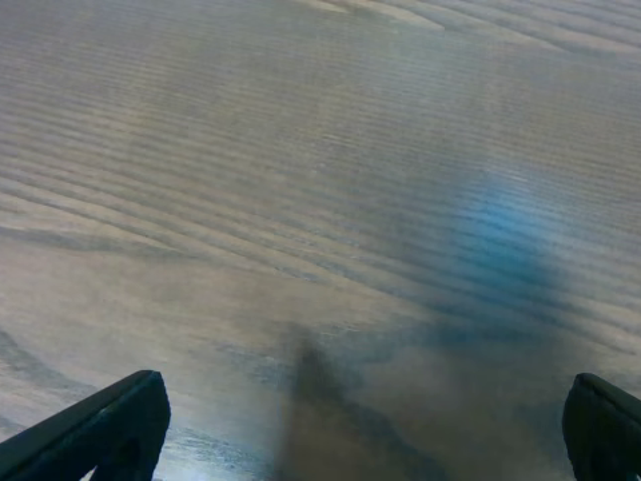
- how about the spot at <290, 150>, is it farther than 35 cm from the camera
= no
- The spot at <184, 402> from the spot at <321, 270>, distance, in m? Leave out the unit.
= 0.076
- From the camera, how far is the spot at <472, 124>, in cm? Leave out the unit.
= 22.6
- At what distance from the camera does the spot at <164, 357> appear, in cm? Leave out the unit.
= 18.4
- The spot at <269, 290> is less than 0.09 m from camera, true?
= no
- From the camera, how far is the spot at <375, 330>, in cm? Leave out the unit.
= 18.1
